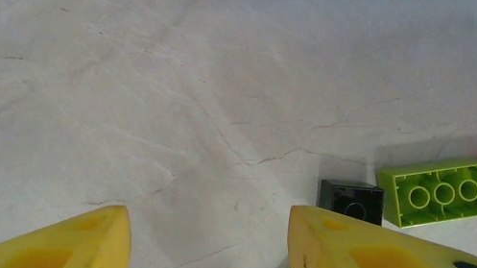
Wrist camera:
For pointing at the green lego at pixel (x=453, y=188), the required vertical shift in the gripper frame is down.
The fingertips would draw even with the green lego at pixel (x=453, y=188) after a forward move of 4.3 inches.
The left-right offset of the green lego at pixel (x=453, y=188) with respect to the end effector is 6.0 inches right.
